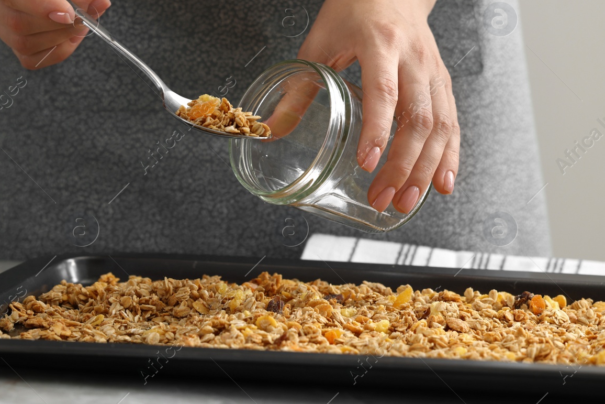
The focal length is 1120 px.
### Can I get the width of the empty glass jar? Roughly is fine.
About 3 inches.

